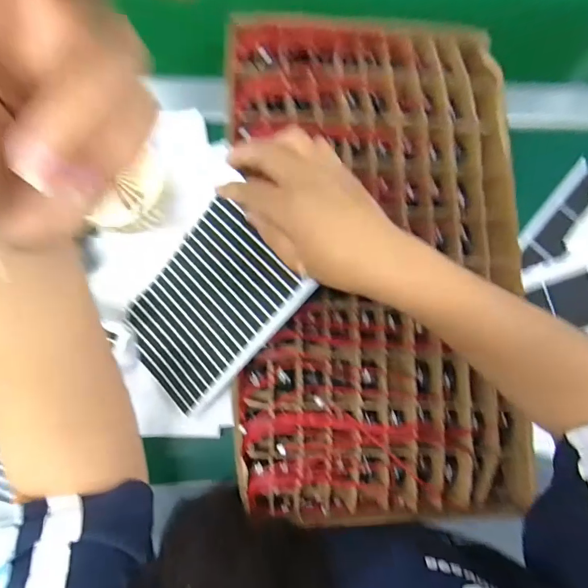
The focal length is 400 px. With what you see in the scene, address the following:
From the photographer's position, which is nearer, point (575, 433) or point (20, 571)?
point (20, 571)

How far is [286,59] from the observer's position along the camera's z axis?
387mm

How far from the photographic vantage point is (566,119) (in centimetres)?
128.8

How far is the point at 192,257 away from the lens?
0.35 m

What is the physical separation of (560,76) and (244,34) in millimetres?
1254

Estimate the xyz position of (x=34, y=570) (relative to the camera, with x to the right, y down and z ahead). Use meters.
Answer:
(-0.133, 0.142, 0.178)

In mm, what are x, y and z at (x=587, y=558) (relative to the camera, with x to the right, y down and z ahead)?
(164, 150, 221)

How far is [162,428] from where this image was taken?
334 mm

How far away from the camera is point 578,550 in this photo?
0.23 metres

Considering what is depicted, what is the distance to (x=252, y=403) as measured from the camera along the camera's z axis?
1.055 feet

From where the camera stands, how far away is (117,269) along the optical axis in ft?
1.20

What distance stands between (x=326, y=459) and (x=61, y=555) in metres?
0.20

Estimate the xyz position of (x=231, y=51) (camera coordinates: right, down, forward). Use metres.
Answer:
(-0.058, -0.209, 0.375)

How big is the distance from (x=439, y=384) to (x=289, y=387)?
13.1cm

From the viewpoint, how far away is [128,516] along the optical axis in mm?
221

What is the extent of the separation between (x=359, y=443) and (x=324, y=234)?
0.600 feet

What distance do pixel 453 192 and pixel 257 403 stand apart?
256 millimetres

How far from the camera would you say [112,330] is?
334 mm

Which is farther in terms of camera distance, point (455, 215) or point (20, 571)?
point (455, 215)

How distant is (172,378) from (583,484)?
301 mm

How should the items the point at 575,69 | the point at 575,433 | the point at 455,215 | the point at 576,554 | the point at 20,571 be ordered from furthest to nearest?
the point at 575,69 > the point at 455,215 > the point at 575,433 > the point at 576,554 > the point at 20,571

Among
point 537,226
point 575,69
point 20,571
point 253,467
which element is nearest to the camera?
point 20,571
